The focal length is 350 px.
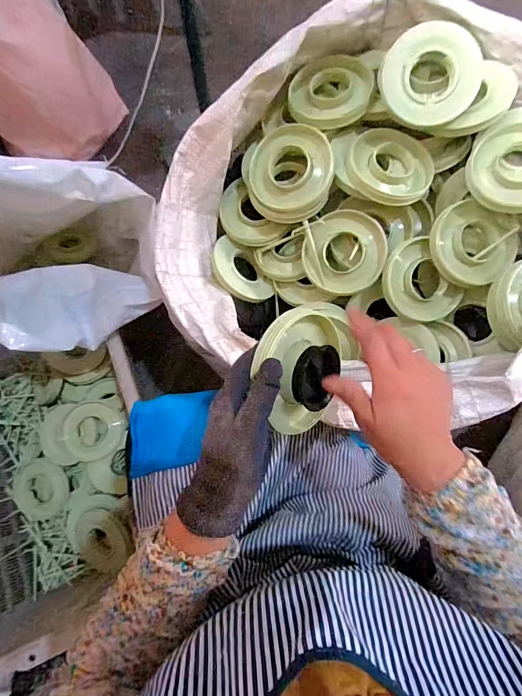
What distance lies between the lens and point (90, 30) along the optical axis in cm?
137.6

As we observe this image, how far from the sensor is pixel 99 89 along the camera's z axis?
1.037m

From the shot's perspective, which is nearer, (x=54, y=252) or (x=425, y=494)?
(x=425, y=494)

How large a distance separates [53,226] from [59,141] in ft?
1.468

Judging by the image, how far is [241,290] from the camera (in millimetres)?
604

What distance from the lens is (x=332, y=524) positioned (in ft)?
1.471

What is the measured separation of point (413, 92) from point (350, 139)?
0.098 meters

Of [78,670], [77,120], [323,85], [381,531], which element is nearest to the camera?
[78,670]

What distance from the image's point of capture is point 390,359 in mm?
295

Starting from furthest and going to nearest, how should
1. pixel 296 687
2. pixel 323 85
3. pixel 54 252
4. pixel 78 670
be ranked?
pixel 54 252 > pixel 323 85 > pixel 78 670 > pixel 296 687

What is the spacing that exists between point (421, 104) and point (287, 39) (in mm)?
207

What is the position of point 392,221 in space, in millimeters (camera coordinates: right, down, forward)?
(213, -205, 573)

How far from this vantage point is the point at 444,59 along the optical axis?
1.612 feet

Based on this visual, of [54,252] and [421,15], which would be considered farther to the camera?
[54,252]

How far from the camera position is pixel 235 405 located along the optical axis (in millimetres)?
304

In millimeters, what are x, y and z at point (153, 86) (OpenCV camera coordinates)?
(-369, -900, 1218)

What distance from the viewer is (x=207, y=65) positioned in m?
1.338

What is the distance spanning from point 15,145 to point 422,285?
1.302m

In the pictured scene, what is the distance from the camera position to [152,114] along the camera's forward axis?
1.263 m

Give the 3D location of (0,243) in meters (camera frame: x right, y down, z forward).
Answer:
(-0.621, -0.250, 0.843)

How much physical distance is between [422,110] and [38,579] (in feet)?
3.736

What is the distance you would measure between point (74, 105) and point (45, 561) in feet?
3.918

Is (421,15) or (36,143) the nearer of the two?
(421,15)
